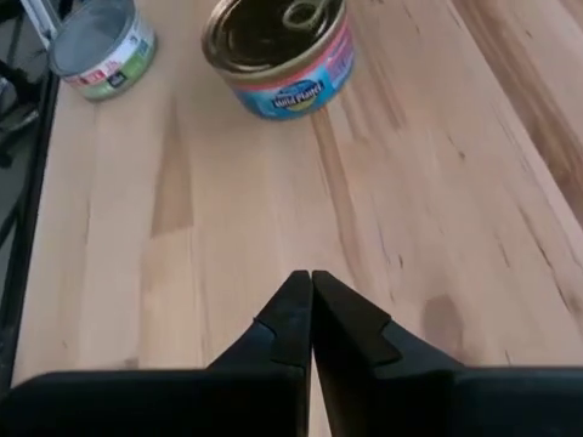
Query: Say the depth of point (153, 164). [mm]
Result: Approx. 266 millimeters
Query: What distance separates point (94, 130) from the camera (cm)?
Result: Approx. 30.5 centimeters
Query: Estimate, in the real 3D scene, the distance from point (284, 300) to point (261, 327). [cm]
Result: Approx. 1.3 centimeters
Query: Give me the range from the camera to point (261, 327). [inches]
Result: Approx. 2.8 inches
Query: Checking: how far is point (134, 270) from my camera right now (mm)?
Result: Approx. 234 millimeters
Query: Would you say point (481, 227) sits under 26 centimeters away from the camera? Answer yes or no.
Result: Yes
